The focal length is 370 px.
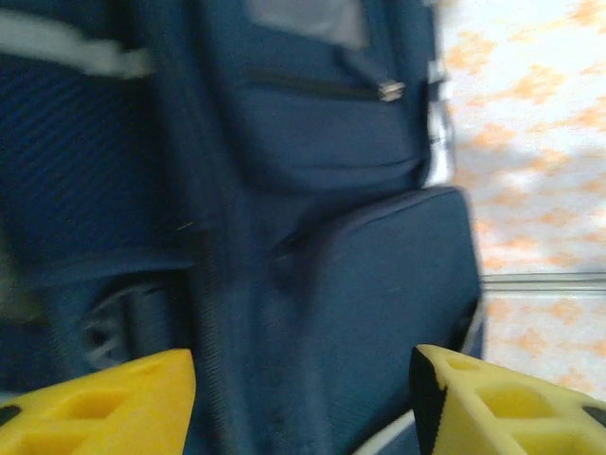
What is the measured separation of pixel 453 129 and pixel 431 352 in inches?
20.62

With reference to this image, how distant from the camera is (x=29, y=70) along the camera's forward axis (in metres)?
0.113

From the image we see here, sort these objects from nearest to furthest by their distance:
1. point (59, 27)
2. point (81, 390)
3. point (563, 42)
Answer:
point (81, 390), point (59, 27), point (563, 42)

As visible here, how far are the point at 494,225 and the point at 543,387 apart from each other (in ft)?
2.324

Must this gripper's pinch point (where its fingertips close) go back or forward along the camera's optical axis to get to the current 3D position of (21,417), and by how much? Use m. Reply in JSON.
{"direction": "back", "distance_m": 0.031}

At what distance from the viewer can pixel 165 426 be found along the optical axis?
0.076 m

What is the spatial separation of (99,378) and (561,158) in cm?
63.4

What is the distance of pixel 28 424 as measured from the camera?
6.1 centimetres

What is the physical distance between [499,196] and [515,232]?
114 millimetres

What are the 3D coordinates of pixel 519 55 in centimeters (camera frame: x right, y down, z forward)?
(25.6, -20.0, 42.7)

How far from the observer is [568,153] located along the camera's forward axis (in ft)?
1.708

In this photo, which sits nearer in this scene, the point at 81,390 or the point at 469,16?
the point at 81,390

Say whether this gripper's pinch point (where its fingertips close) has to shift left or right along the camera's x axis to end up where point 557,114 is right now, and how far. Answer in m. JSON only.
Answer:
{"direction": "right", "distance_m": 0.332}

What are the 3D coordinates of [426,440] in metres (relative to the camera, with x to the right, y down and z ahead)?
(0.029, 0.047, 0.083)

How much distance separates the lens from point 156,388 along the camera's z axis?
0.237 feet

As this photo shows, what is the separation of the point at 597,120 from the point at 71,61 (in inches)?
22.81

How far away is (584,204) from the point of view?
59.2 cm

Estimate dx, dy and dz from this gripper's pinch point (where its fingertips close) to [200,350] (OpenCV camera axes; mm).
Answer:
(-39, 12, 50)

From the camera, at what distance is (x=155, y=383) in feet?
0.239

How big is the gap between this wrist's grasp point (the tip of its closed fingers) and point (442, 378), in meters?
0.035

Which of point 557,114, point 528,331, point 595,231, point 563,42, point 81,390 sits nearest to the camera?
point 81,390

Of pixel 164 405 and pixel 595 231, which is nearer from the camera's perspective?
pixel 164 405

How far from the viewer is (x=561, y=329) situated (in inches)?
28.96

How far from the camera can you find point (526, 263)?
2.533 feet

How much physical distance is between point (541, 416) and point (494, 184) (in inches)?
24.49

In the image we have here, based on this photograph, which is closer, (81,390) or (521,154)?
(81,390)

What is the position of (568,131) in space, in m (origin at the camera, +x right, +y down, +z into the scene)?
(0.361, -0.129, 0.492)
